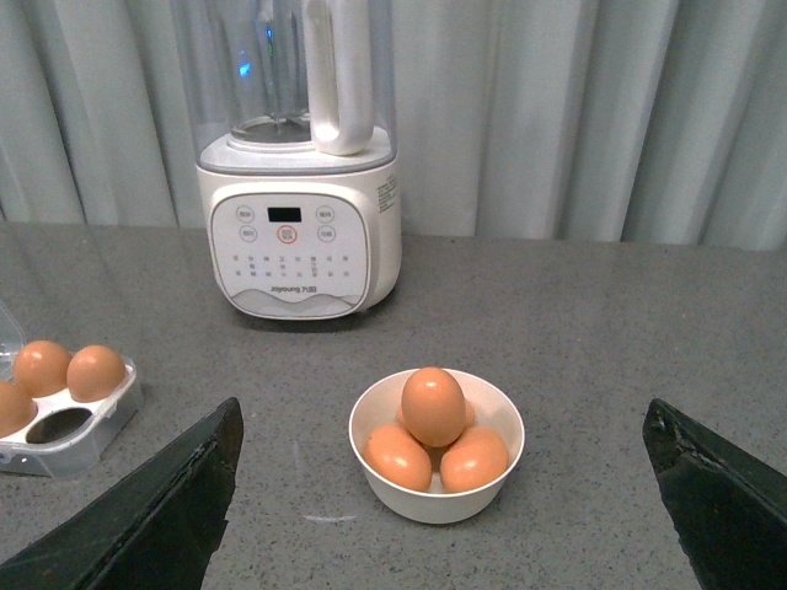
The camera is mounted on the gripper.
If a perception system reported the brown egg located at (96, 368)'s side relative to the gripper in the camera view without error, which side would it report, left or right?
left

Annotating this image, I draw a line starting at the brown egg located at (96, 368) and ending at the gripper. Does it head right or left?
right

